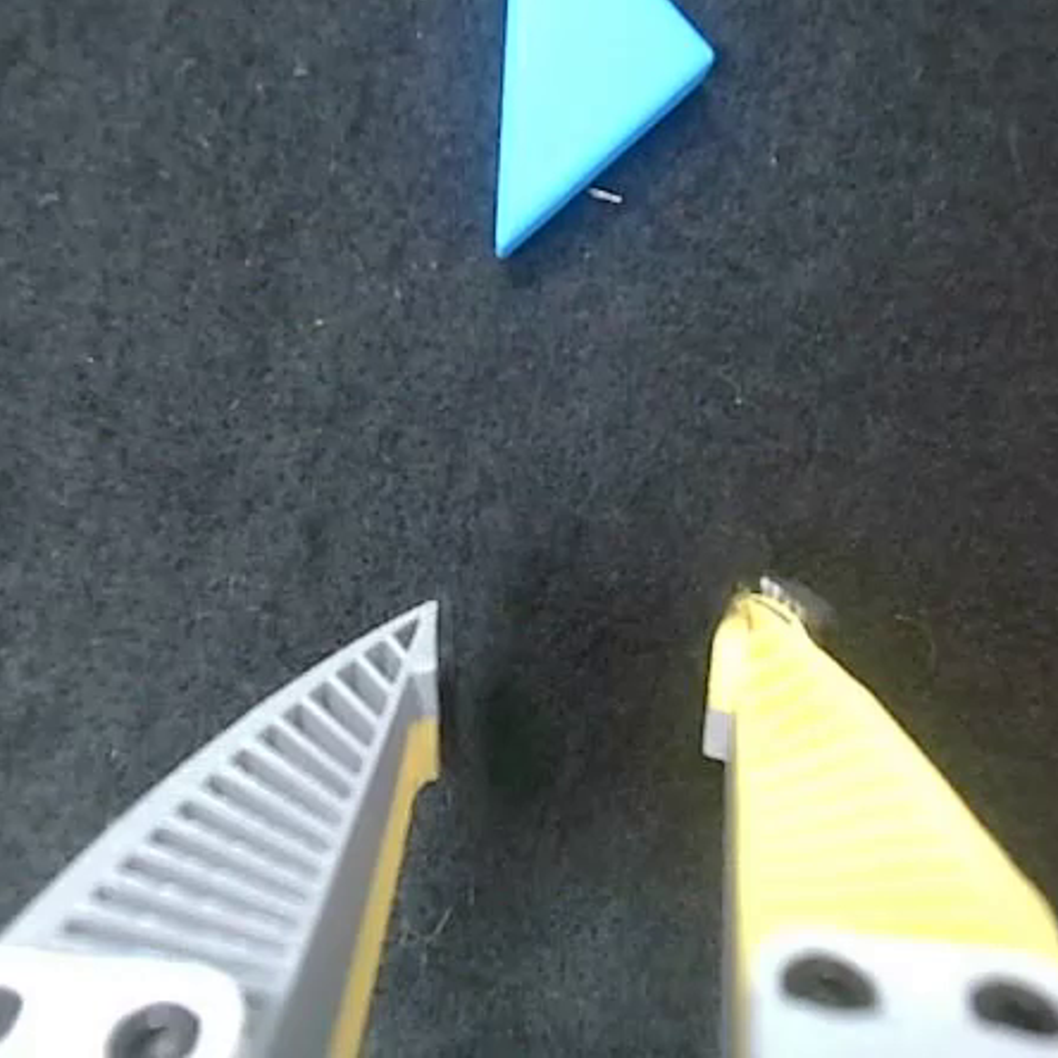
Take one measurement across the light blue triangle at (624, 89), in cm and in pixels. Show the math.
True size ≈ 2.3 cm
Opposite edges: (502, 83), (690, 93)
Size in the image = √((690 - 502)² + (93 - 83)²) = 188 px
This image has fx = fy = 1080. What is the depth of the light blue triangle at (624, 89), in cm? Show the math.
Depth = focal length · true size / size in the image = 1080 · 2.3 / 188 = 13.2 cm
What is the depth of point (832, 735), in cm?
9.9
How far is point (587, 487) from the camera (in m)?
0.138
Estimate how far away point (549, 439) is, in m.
0.138
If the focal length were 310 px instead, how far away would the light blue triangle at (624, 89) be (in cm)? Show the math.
Depth = focal length · true size / size in the image = 310 · 2.3 / 188 = 3.8 cm
